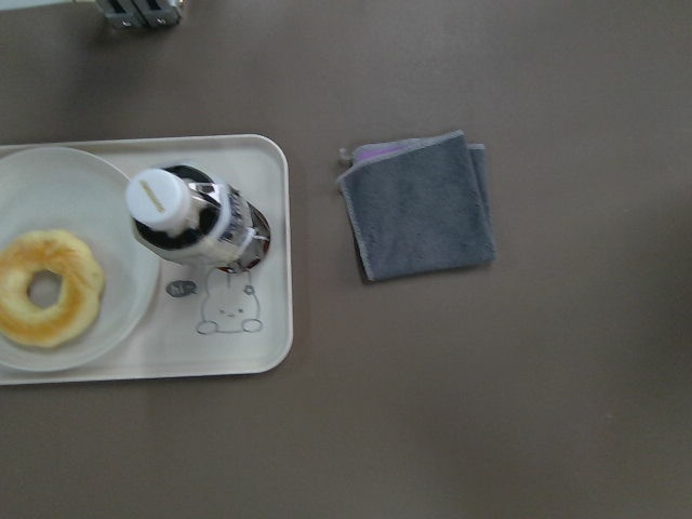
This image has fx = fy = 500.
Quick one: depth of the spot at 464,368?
18.3 inches
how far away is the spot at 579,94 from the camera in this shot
19.2 inches
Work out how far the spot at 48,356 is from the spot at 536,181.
19.0 inches
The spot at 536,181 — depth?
18.9 inches
